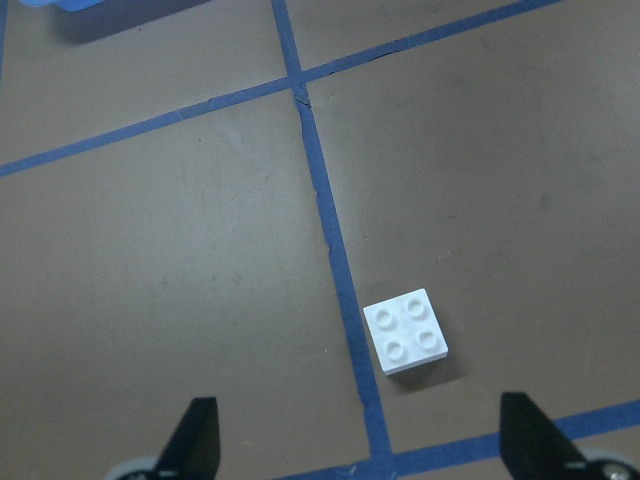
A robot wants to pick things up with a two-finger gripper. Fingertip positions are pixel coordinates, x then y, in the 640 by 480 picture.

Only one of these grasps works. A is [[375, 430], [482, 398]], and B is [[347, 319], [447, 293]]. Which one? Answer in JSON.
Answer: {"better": "B", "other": "misses"}

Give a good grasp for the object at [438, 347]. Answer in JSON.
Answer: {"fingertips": [[354, 350], [457, 316]]}

